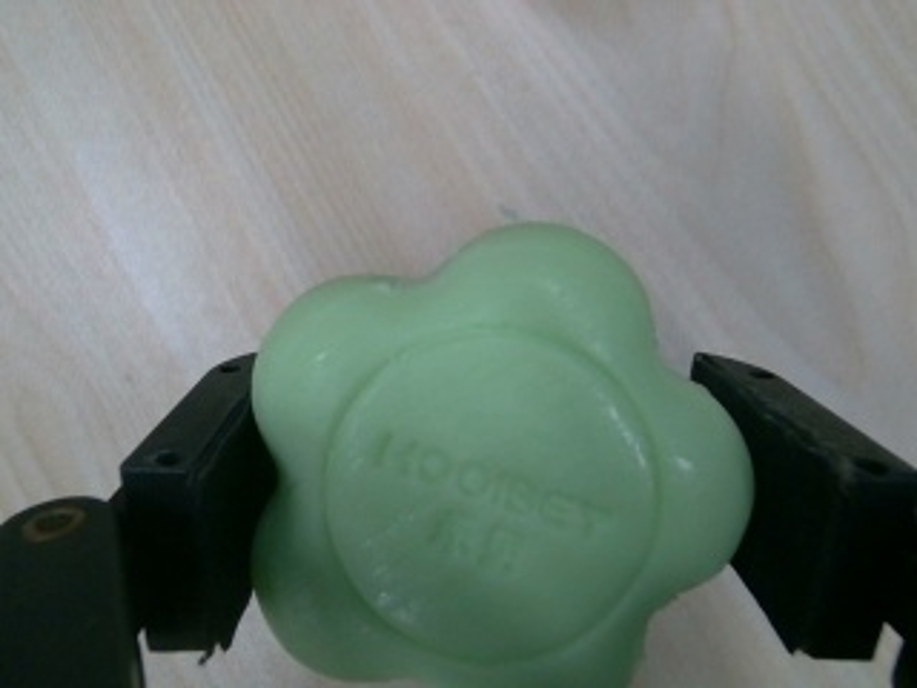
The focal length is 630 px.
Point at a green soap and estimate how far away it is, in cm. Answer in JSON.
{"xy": [514, 494], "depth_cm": 6.7}
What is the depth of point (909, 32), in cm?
14.1
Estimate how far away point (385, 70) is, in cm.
14.5
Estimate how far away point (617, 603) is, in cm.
6.9
